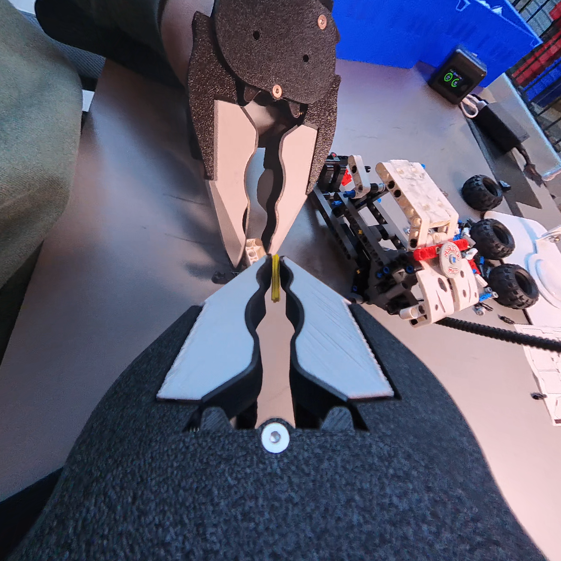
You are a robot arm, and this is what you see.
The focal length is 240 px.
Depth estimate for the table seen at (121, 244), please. 16.8 centimeters
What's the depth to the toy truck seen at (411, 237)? 16.1 centimeters
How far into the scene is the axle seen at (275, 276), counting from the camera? 13.3 centimeters
